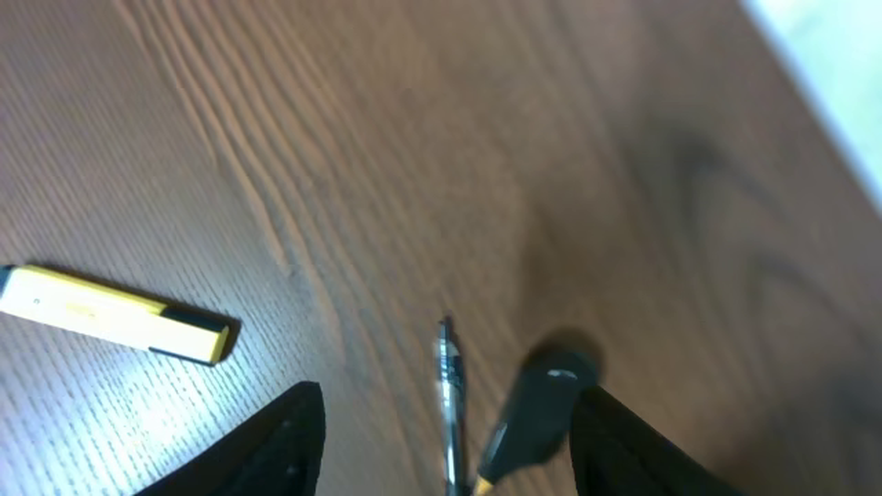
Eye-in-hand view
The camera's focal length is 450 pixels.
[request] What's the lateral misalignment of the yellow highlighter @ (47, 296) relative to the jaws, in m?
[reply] Close to 0.202 m to the left.
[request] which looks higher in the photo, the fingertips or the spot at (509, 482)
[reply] The fingertips are higher in the photo.
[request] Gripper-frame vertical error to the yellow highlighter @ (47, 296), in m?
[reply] It's 0.050 m down in the gripper's frame.
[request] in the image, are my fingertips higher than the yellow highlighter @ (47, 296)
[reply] No.
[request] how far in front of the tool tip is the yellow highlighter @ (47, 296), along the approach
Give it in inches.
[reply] 4.8 in forward.
